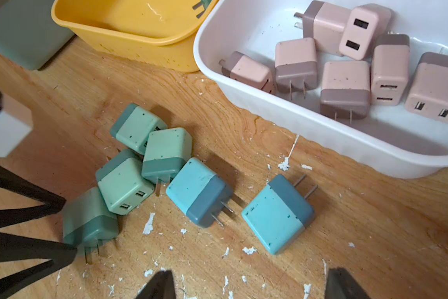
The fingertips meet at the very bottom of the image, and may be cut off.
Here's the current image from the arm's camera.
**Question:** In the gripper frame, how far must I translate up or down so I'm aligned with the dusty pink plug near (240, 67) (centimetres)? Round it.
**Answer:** up 3 cm

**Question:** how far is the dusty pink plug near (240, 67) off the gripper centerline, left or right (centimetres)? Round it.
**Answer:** left 1 cm

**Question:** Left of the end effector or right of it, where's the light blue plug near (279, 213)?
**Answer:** right

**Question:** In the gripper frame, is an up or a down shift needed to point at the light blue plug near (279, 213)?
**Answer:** down

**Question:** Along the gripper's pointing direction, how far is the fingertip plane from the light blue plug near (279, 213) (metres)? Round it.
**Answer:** 0.09 m

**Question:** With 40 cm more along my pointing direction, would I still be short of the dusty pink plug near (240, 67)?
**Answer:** no

